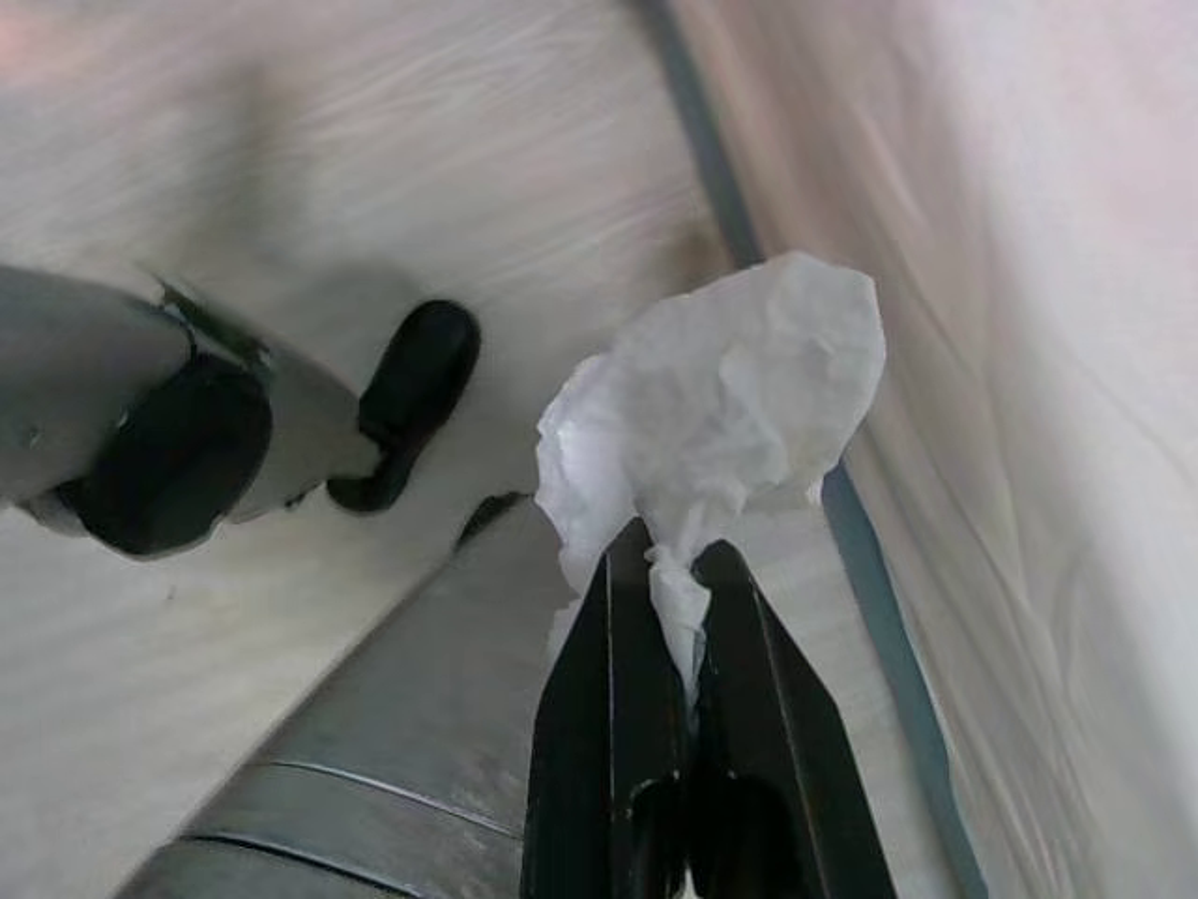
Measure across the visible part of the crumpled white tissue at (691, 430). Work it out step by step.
True span ≈ 3.8 cm
Edge pixels: (585, 362), (804, 503)
Span in pixels = √((804 − 585)² + (503 − 362)²) = 260 px
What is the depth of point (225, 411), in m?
0.29
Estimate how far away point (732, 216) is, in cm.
59.7
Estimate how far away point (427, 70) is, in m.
0.62
